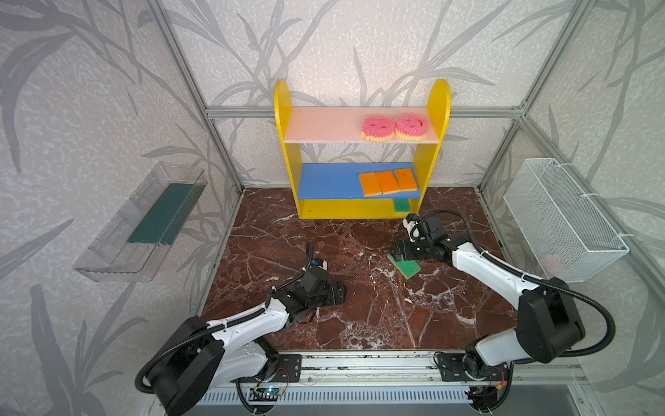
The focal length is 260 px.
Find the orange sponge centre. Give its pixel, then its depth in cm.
(387, 182), 103.8 cm
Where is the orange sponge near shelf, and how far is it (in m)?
(406, 181), 1.039 m
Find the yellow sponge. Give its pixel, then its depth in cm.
(370, 185), 104.2 cm
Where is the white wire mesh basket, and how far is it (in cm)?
(574, 237), 62.7 cm
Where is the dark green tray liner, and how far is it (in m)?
(168, 216), 0.650 m
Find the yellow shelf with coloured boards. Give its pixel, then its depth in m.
(324, 191), 1.018 m
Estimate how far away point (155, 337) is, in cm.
74.7
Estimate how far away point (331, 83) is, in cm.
90.7
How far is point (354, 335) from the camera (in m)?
0.814
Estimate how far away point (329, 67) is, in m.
0.866
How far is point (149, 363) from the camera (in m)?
0.397
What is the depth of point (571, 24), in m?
0.745
